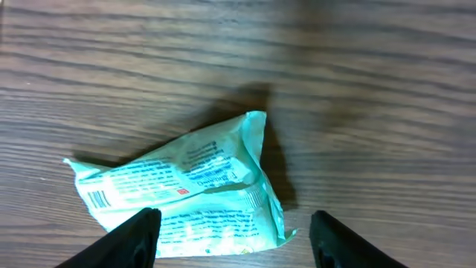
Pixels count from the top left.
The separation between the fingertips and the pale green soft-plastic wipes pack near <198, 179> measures 30 millimeters.
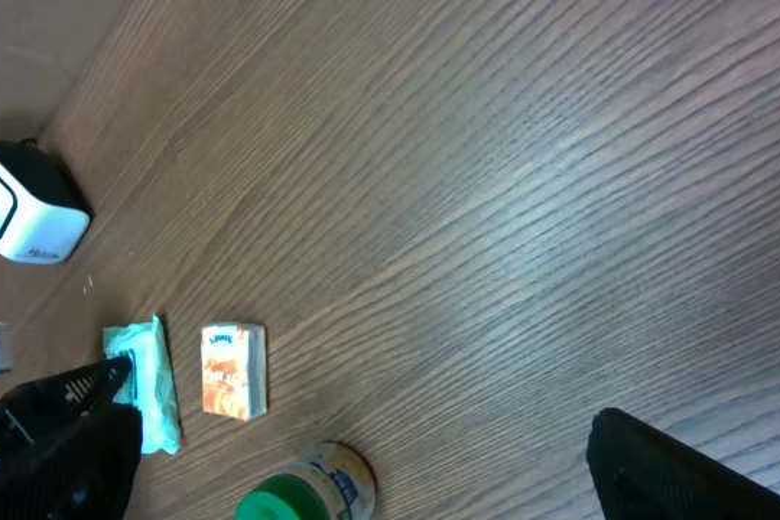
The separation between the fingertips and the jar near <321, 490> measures 245 millimeters.
